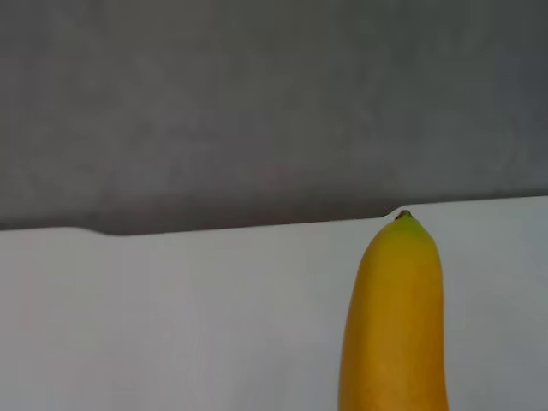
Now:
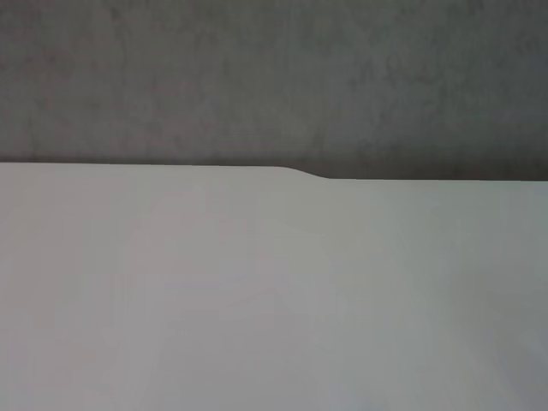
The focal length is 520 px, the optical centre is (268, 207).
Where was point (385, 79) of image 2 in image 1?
[166, 131]
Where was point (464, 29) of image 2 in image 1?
[232, 84]
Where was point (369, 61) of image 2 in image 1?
[145, 114]
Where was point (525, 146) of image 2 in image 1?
[310, 186]
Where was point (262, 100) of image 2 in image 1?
[36, 156]
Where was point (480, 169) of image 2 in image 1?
[274, 209]
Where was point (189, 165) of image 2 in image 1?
out of view
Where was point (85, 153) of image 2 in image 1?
out of view
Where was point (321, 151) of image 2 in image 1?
[113, 202]
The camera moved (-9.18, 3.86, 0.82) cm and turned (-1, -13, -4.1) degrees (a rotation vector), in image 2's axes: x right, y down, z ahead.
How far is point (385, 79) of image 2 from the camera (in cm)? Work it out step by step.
Same point in image 1: (166, 131)
Lens distortion: small
With the camera's turn undone = (166, 131) rotated by (1, 13, 4.1) degrees = (291, 120)
Disparity in x = 291 - 385 = -94 px
Pixels from centre = 291 - 268 = 23 px
Depth = (focal length * move right - pixels from centre * move ahead) / disparity = (520 * (-9.18) - 23 * 0.82) / (-94) = (-4773.6 - 18.86) / (-94) = -4792.46 / (-94) = 51.0 cm
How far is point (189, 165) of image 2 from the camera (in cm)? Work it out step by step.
Same point in image 1: out of view, so can't triangulate
Depth by eye ≈ 56.6 cm
